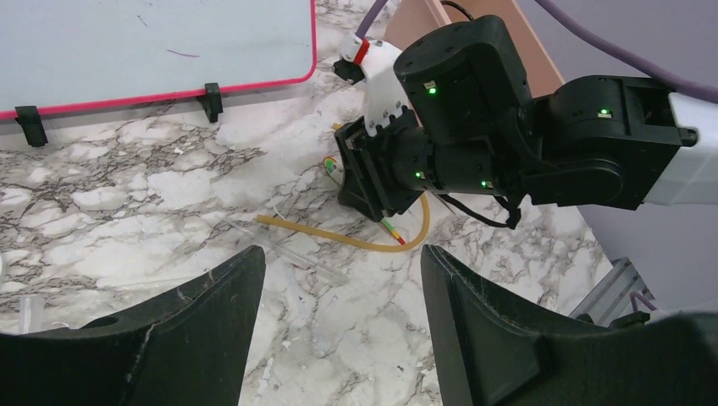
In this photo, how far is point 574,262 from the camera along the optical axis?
2.075 ft

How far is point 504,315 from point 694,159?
0.206 meters

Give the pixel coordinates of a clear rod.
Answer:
(291, 252)

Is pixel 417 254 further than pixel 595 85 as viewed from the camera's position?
Yes

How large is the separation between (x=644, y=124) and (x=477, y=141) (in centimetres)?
9.4

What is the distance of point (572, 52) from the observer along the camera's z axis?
0.673 m

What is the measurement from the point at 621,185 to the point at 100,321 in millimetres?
252

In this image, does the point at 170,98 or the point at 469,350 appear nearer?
the point at 469,350

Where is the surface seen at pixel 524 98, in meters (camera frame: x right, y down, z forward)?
(0.106, -0.071, 0.238)

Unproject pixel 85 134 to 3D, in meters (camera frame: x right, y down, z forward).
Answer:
(-0.257, -0.068, 0.336)

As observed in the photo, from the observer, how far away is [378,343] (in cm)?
39.7

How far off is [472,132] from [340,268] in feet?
0.748

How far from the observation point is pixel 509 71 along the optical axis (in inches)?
8.49

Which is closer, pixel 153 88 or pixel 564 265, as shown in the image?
pixel 153 88

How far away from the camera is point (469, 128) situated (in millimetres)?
239

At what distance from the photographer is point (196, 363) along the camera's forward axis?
84 mm

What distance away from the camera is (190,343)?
81 mm

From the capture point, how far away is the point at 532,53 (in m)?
0.563
